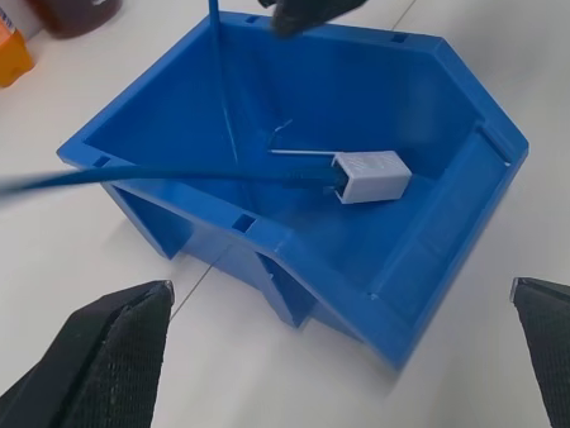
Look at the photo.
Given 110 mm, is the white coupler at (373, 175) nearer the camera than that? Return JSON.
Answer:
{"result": false}
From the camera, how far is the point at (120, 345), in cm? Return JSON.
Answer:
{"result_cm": 7.5}
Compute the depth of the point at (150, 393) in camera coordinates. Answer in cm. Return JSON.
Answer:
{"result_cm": 8.6}
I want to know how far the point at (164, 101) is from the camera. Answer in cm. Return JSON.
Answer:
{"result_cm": 26.2}
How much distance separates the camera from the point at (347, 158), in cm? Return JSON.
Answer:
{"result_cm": 25.9}
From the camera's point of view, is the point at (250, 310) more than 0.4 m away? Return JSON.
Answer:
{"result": false}
